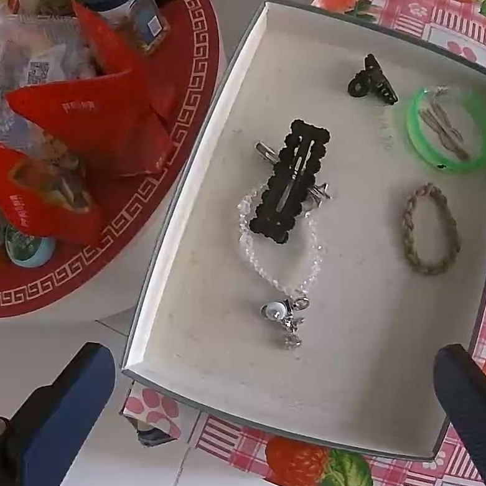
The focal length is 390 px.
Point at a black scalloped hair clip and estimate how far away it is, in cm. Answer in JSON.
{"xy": [291, 180], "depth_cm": 25.2}
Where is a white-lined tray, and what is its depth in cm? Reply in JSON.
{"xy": [356, 385], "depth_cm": 24.2}
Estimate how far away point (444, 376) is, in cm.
10.0
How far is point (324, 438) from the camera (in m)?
0.215
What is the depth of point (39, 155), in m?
0.450
